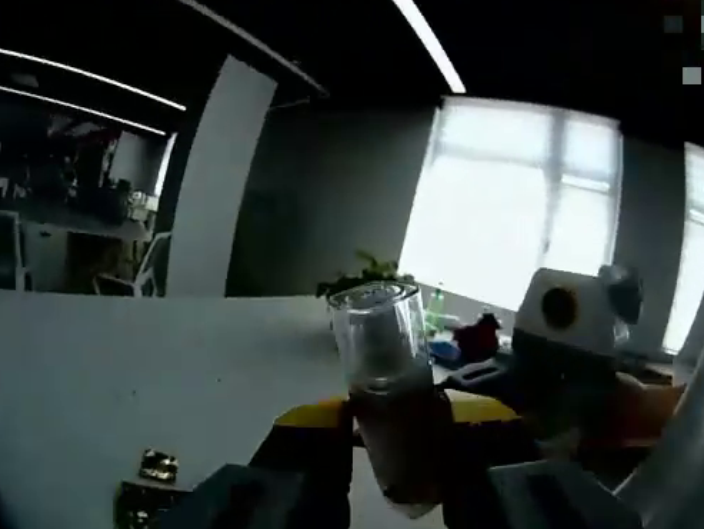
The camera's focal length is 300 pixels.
Input: Tell me the distance between the camera and point (379, 391).
Output: 0.1 m or so.
Input: What's the z-distance of point (250, 72) from the camera?
Output: Depth: 2.5 m.
Input: So which is further, point (293, 290) or point (506, 262)?
Output: Point (293, 290) is the farther one.
Input: What is the depth value of point (609, 215)?
Output: Close to 1.7 m.
